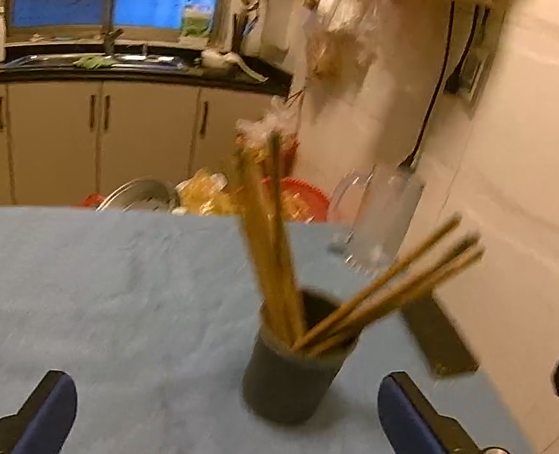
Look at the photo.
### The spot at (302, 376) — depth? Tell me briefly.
285 mm from the camera.

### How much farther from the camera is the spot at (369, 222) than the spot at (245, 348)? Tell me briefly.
Around 163 mm, I think.

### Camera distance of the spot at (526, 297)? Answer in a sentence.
It's 520 mm away.

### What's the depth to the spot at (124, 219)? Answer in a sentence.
It's roughly 547 mm from the lens.

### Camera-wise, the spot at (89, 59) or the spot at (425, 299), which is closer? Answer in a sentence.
The spot at (425, 299) is closer to the camera.

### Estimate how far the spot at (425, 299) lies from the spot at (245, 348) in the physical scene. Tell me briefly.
Roughly 291 mm.

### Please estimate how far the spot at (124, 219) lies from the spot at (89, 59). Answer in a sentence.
It's about 1080 mm.

